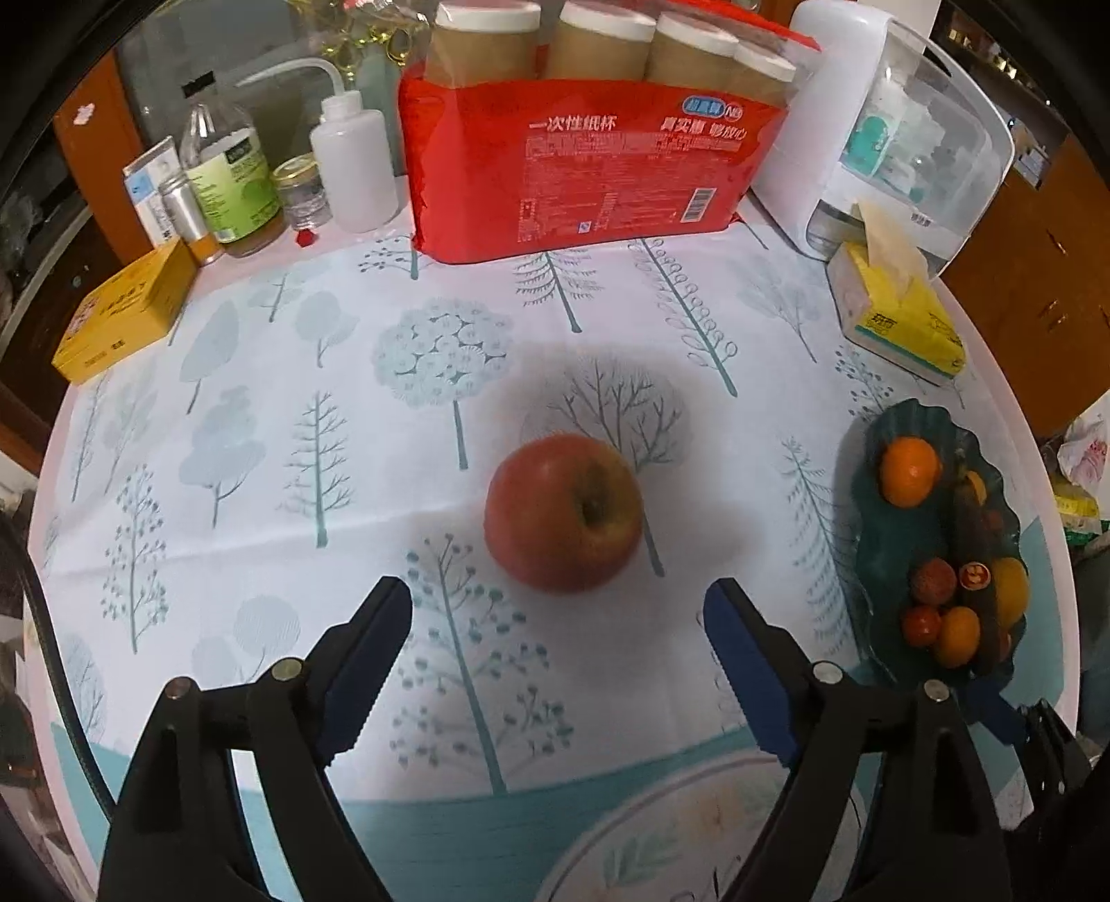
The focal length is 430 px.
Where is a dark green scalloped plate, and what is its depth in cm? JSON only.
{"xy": [900, 540], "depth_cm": 20.7}
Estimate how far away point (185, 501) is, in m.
0.193
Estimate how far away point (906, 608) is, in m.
0.187
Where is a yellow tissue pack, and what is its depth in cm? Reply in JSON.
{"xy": [892, 311], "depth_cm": 24.1}
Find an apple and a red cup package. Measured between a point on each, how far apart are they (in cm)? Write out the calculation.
Apple: pixel (564, 505), depth ~ 15.3 cm
Red cup package: pixel (595, 123), depth ~ 18.6 cm
Offset in the image plane ~ 21.5 cm
Depth offset = 18.6 - 15.3 = 3.3 cm
Straight-line distance = sqrt(offset in the image plane**2 + depth offset**2) = sqrt(21.5**2 + 3.3**2) = 21.8 cm
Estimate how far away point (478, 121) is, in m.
0.167
